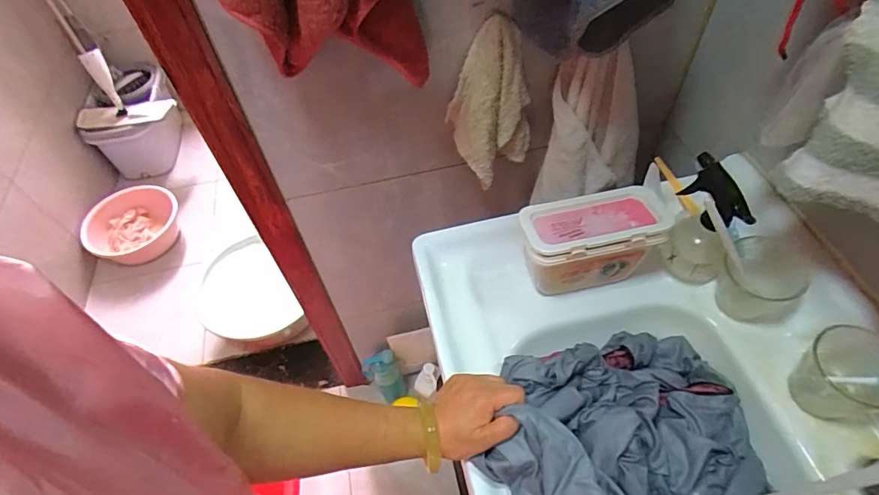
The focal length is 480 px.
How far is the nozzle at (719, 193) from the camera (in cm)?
55.4
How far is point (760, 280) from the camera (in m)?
0.536
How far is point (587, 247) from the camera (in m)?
0.553
